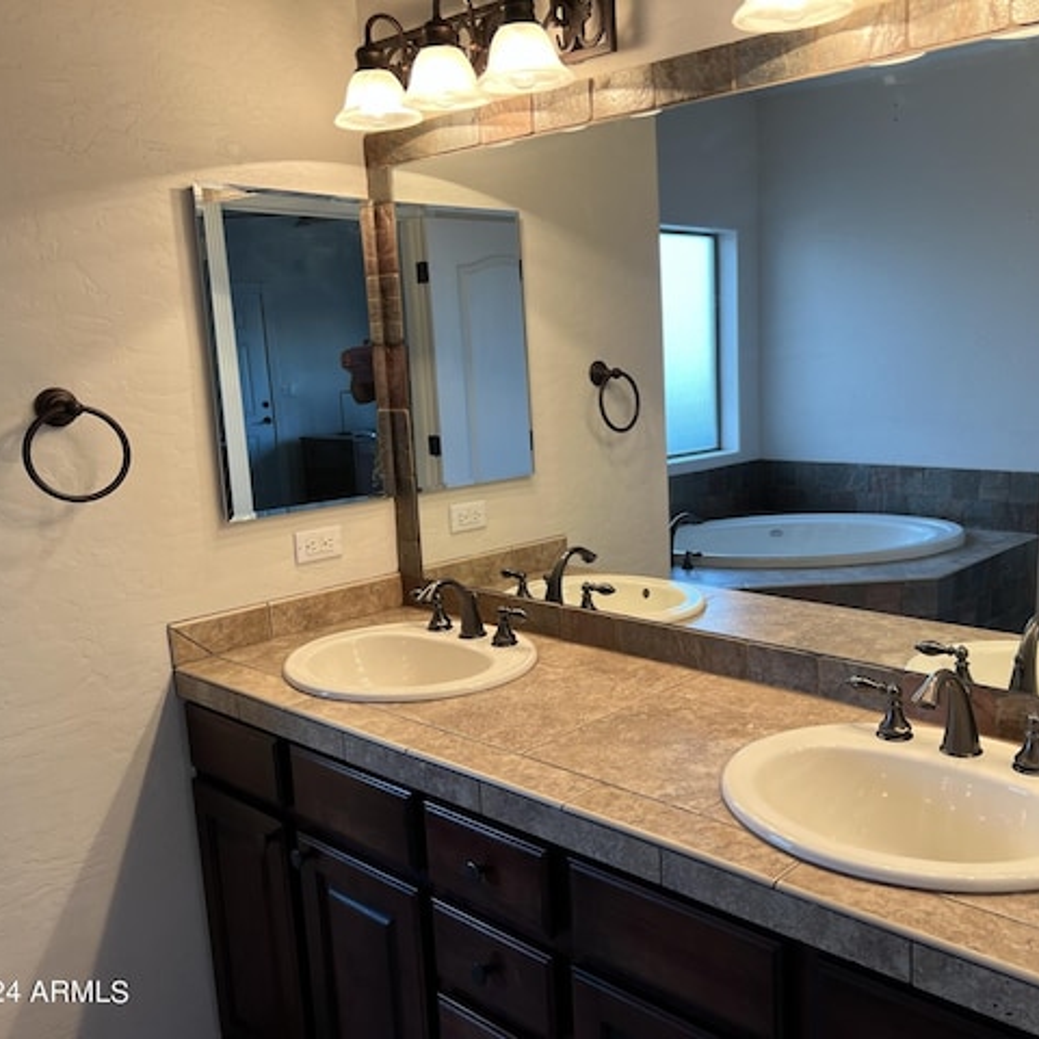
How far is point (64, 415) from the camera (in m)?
1.873
